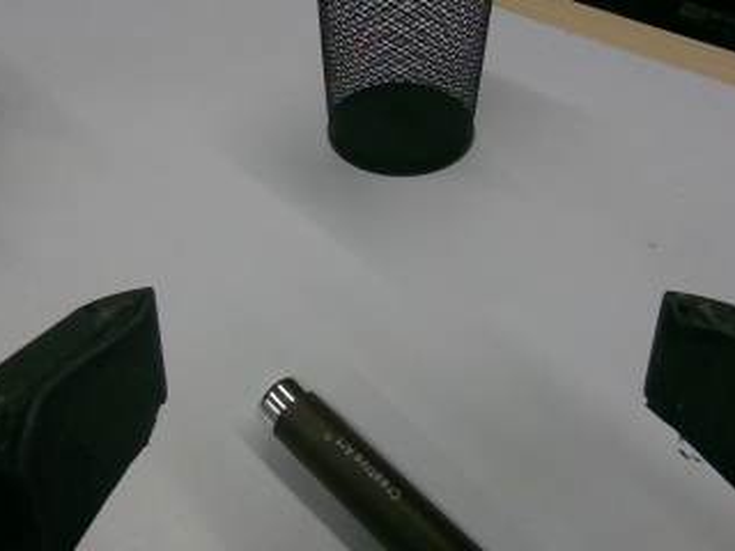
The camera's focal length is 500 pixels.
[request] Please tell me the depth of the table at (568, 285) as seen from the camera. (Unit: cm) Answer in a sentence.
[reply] The table at (568, 285) has a depth from the camera of 21.4 centimeters.
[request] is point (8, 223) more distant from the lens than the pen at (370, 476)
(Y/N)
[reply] Y
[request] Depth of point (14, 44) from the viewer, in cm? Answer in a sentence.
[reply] Seen from the camera, point (14, 44) lies at a depth of 37.1 centimeters.
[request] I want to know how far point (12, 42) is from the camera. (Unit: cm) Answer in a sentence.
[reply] In camera coordinates, point (12, 42) has a depth of 37.5 centimeters.
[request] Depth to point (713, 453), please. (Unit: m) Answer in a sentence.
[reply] The camera sees point (713, 453) at a depth of 0.078 meters.
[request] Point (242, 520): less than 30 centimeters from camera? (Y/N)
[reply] Y
